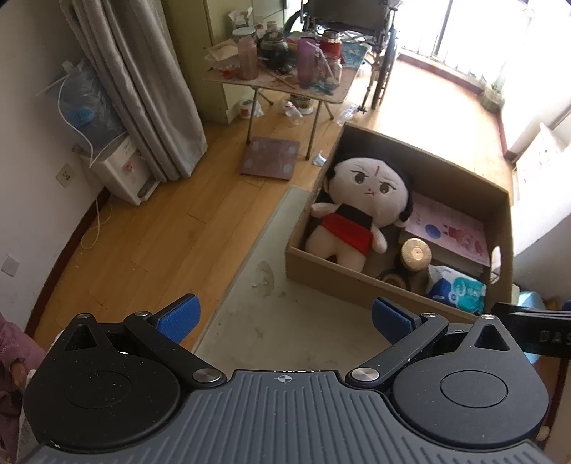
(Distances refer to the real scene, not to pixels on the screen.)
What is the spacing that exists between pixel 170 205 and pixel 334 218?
3.141 feet

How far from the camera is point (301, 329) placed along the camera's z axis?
1.328 ft

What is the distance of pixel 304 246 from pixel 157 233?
0.87 meters

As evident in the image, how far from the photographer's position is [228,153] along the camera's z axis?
1271 millimetres

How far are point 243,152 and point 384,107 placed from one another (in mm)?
901

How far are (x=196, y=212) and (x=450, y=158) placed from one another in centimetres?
135.1

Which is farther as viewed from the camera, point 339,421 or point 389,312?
point 389,312

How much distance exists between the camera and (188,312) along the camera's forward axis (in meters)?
0.12

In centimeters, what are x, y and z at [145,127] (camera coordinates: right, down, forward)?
(-53.4, -43.1, 87.7)

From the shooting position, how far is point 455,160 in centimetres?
125.8

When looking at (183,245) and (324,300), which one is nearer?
(324,300)

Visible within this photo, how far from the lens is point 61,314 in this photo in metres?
0.92

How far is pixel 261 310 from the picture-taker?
421mm

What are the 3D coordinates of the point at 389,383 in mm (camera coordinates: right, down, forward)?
(28, 39, 63)

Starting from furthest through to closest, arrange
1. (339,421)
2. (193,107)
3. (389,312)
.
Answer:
(193,107) > (389,312) > (339,421)

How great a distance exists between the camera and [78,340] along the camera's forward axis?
0.237ft

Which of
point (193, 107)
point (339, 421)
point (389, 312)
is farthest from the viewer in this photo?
point (193, 107)

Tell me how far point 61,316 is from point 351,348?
129.3 centimetres

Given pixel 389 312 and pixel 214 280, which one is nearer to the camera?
pixel 389 312

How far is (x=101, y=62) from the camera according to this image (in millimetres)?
585

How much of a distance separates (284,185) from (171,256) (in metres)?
0.57

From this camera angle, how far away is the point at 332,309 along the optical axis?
1.369ft

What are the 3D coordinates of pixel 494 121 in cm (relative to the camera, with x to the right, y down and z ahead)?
(159.0, -90.3, 145.6)
